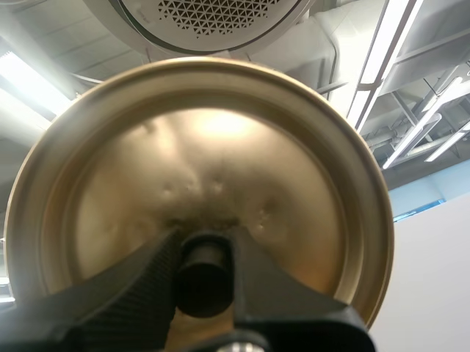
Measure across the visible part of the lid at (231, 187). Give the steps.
Actual size ~ 16.1 cm
Edges: (19, 175), (387, 197)
Size in the image = sqrt((387 - 19)**2 + (197 - 175)**2) = 369 px
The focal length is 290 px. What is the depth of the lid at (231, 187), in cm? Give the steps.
Depth = focal length * actual size / size in the image = 290 * 16.1 / 369 = 12.7 cm
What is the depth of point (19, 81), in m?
1.376
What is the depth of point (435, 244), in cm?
44.9
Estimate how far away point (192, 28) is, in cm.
98.1
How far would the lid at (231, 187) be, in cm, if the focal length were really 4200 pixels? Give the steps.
Depth = focal length * actual size / size in the image = 4200 * 16.1 / 369 = 183.3 cm
